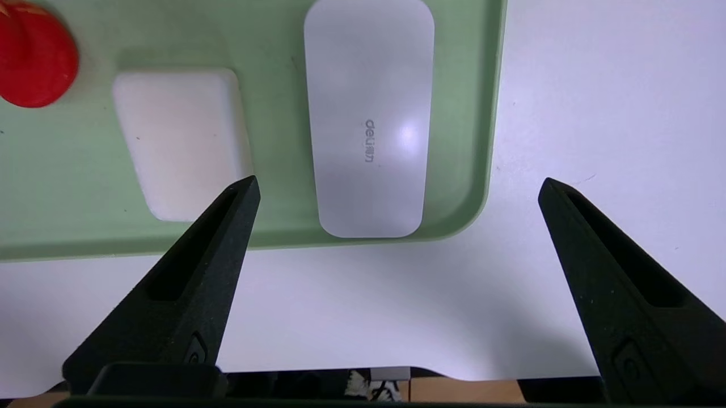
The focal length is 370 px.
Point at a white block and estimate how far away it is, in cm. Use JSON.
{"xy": [177, 105], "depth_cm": 18.7}
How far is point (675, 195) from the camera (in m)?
0.239
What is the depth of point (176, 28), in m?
0.195
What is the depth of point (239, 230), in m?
0.109
